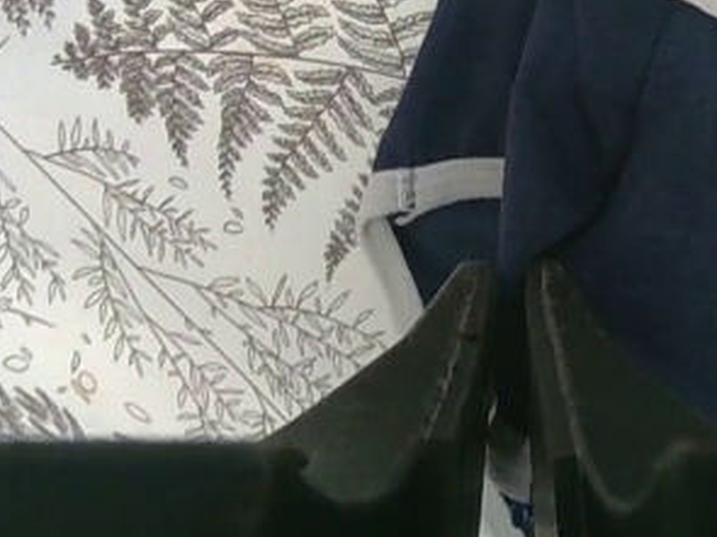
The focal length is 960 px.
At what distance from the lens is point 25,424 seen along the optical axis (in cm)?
29.5

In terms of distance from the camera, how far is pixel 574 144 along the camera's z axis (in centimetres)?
16.6

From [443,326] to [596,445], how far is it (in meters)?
0.04

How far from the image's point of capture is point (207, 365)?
254 millimetres

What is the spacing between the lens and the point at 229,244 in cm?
23.6

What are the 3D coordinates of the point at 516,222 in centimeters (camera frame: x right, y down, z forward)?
(2.7, -0.8, 15.9)

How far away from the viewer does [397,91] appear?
19.9 cm

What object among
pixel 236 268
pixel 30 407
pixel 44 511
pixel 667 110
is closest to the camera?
pixel 44 511

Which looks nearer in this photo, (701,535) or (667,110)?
(701,535)

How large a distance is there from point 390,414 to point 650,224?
9.4cm

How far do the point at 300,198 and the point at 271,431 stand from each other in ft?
0.21

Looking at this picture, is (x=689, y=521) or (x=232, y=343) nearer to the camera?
(x=689, y=521)

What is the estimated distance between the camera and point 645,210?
0.547 ft

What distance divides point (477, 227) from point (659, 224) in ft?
0.13

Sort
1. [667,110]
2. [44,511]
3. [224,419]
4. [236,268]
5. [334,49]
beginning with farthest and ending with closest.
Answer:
[224,419], [236,268], [334,49], [667,110], [44,511]

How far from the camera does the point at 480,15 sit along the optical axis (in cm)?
17.5

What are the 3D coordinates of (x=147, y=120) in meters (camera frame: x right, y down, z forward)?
(-0.049, -0.035, 0.231)

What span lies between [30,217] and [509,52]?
0.14m

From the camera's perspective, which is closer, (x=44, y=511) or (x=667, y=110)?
(x=44, y=511)

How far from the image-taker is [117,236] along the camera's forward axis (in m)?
0.25

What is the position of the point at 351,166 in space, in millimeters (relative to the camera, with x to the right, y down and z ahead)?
(-1, -23, 212)

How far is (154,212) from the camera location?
0.24 metres

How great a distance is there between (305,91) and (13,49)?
3.09 inches
